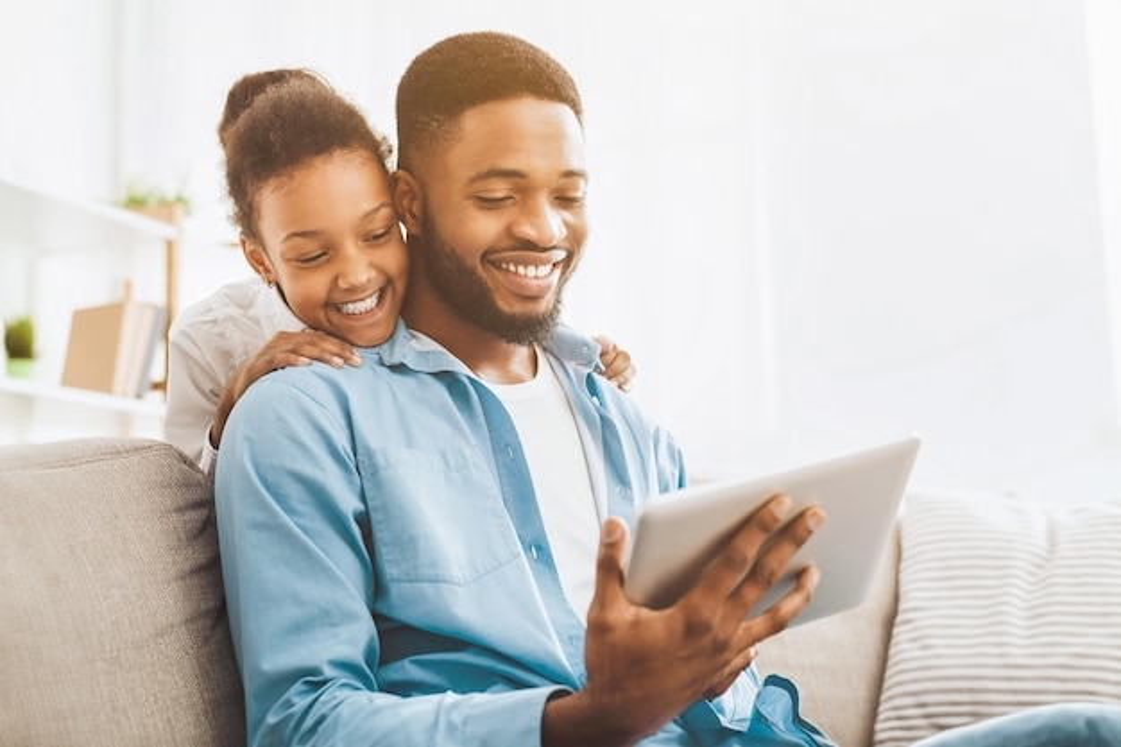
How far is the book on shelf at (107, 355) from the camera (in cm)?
305.9
